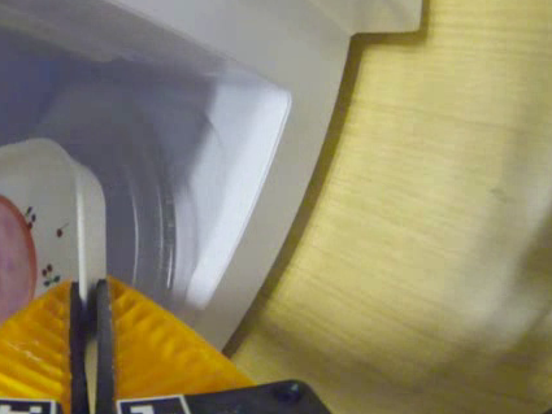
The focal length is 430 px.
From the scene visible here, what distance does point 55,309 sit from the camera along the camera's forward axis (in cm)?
11.0

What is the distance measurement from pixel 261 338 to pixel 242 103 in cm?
12.6

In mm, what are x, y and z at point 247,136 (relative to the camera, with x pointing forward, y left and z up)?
(165, 11, 31)

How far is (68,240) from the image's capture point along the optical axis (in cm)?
13.4

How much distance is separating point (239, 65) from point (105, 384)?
0.363 ft

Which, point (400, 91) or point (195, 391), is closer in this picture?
point (195, 391)

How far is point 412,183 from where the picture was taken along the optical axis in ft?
0.575

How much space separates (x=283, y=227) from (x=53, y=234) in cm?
9.4

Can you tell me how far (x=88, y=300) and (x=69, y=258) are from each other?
2.1 cm

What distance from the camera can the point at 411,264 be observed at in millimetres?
169

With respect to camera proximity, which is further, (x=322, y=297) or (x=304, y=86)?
(x=322, y=297)

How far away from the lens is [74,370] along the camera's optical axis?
0.278 feet

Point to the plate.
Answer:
(4, 230)

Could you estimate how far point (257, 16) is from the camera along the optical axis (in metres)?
0.124

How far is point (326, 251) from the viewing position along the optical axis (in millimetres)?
193

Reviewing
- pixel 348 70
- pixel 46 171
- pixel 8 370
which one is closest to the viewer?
pixel 8 370

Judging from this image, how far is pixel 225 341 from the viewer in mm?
192

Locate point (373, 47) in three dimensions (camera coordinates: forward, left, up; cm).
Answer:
(18.9, -5.5, 8.1)
